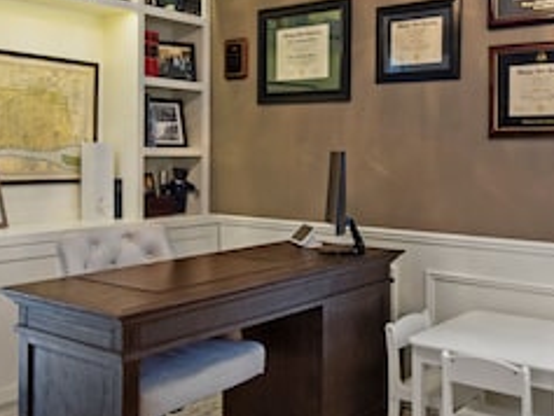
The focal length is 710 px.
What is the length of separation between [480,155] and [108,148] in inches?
80.5

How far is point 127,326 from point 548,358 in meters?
1.44

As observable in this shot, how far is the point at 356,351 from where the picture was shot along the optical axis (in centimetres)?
317

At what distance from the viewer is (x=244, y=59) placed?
427cm

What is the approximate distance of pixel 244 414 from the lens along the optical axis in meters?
3.26

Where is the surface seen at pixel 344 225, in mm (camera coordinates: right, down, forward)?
(329, 75, 3419)

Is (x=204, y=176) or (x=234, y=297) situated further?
(x=204, y=176)

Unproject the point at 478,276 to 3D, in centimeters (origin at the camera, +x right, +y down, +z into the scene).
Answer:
(95, 32, 336)

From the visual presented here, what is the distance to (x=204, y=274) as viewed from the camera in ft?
9.07

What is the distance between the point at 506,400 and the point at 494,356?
2.34 feet

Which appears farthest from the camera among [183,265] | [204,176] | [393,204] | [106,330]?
[204,176]

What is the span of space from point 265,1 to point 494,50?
148cm

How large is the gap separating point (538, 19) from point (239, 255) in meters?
1.70

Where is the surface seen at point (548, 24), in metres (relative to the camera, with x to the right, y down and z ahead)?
(1.21, -0.82, 3.08)

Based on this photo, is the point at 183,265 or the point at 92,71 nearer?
the point at 183,265

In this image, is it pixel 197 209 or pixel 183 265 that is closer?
pixel 183 265

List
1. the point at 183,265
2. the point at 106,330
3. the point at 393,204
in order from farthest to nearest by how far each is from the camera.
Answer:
1. the point at 393,204
2. the point at 183,265
3. the point at 106,330

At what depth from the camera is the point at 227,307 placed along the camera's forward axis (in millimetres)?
2537

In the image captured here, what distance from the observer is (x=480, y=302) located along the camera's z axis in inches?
132

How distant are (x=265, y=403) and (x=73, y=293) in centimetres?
114

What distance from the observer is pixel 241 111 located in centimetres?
433

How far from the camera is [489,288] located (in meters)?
3.33

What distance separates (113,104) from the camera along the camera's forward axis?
4166mm
